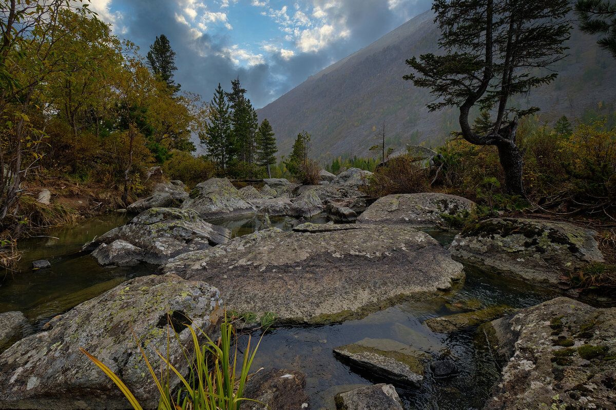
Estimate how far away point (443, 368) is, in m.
2.430
